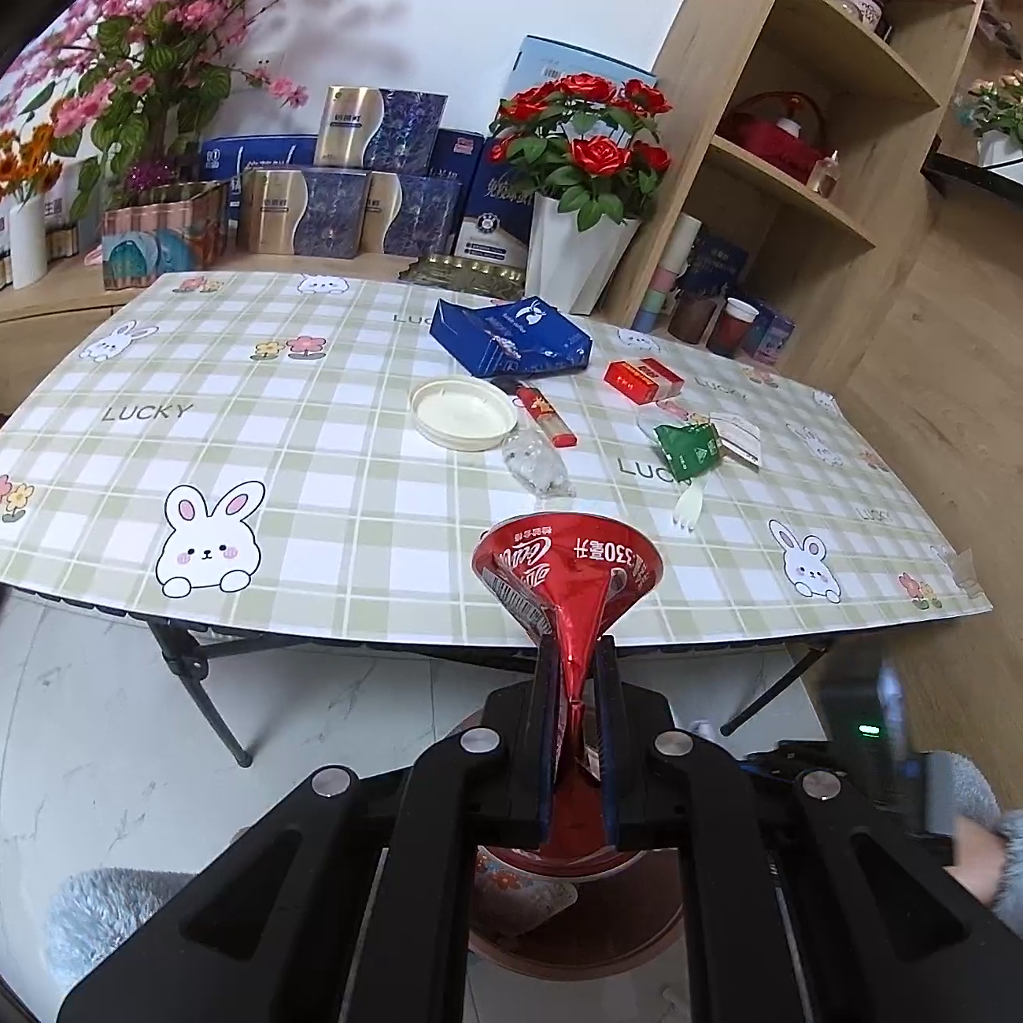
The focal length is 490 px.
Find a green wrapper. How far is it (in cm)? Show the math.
Location: (692, 449)
Opposite edges: (683, 426), (701, 473)
Apparent size = sqrt((701 - 683)**2 + (473 - 426)**2) = 50 px
Actual size ~ 4.7 cm
Distance from the camera = focal length * actual size / apparent size = 490 * 4.7 / 50 = 46.1 cm
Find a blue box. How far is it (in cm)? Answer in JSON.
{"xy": [522, 339], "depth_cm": 51.8}
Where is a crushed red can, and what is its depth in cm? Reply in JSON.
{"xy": [566, 573], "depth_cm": 11.2}
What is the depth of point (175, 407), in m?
0.291
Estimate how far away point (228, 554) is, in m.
0.231
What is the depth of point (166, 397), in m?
0.294
